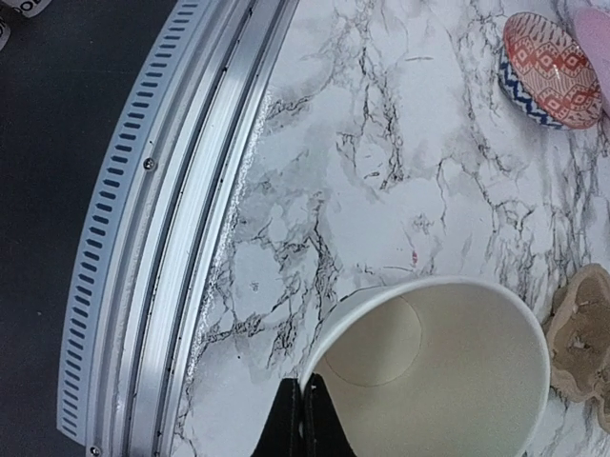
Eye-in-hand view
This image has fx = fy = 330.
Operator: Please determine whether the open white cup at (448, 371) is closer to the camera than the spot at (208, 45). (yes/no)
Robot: yes
